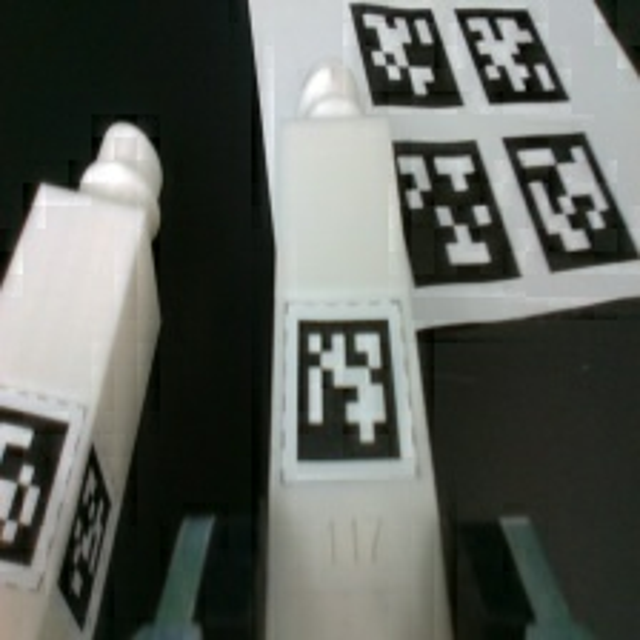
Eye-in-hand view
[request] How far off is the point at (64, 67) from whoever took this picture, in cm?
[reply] 19.7 cm
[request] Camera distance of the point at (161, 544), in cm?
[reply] 12.9 cm
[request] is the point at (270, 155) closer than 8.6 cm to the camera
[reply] nope
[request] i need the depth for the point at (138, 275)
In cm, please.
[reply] 13.2 cm
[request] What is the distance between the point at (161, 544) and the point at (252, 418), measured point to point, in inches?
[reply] 1.3 in
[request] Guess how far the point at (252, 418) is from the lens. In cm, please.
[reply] 14.7 cm
